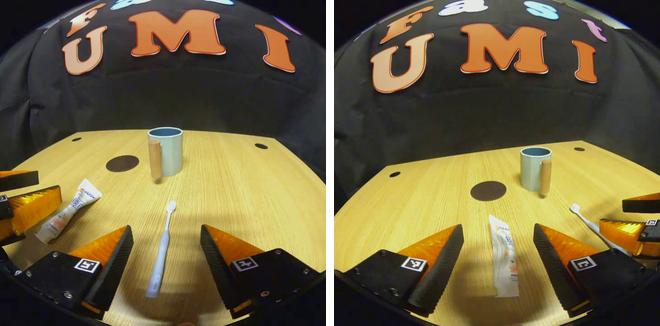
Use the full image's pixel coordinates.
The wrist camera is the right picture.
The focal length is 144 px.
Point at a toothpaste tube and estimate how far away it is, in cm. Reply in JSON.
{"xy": [504, 256], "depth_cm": 16.4}
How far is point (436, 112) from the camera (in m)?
0.50
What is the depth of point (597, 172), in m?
0.36
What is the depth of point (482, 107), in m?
0.53
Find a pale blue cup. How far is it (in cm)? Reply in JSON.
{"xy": [534, 168], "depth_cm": 29.6}
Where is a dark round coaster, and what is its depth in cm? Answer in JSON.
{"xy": [488, 191], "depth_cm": 33.2}
